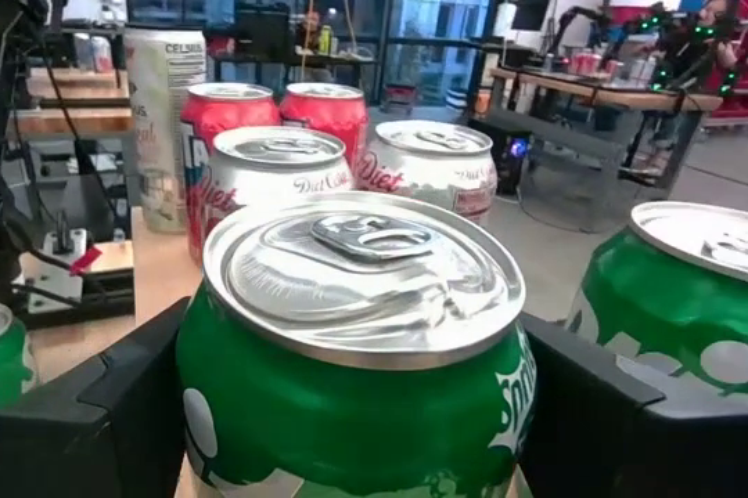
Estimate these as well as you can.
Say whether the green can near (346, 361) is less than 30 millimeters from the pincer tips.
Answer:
Nope.
